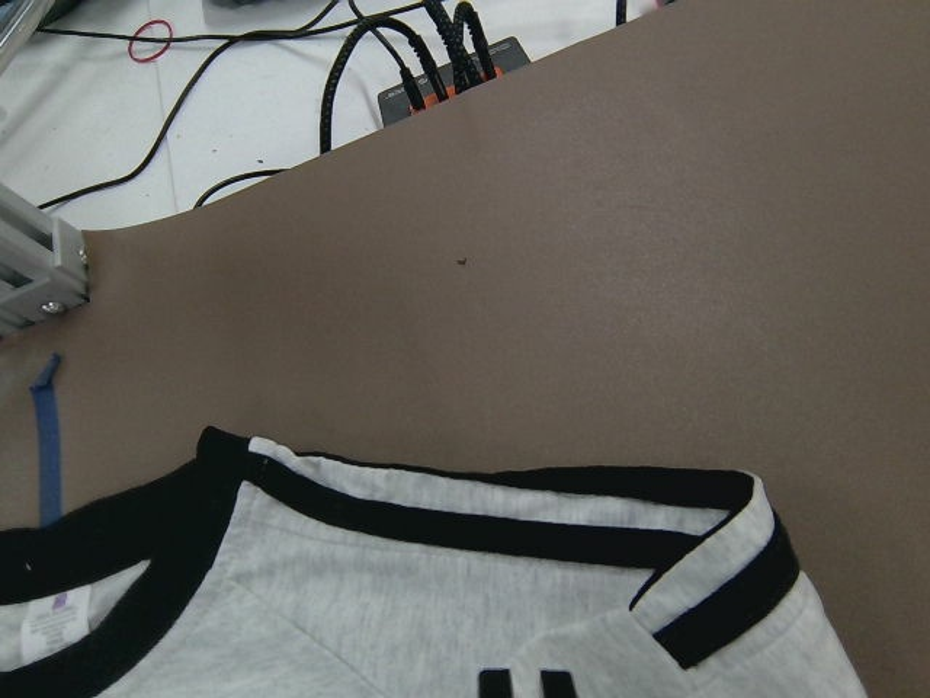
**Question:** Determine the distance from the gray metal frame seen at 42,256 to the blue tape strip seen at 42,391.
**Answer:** around 0.058 metres

